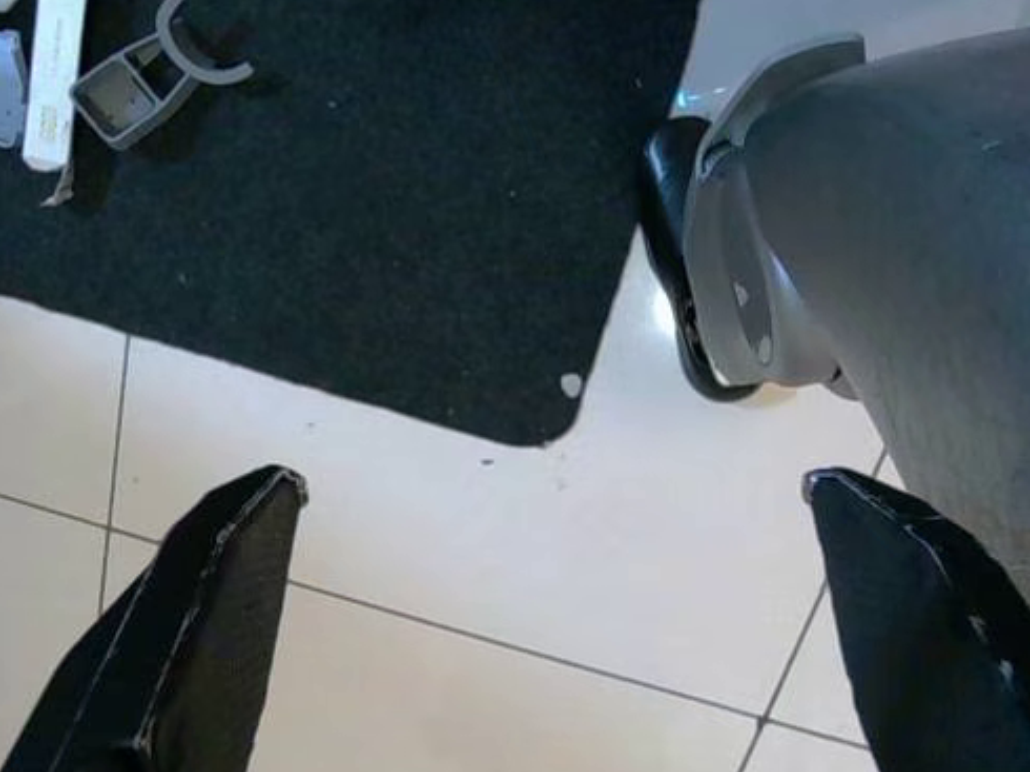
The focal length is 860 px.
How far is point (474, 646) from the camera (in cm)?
72.9
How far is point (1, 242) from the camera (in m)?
0.650
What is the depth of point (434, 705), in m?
0.752
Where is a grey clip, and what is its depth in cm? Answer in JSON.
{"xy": [131, 93], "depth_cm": 58.4}
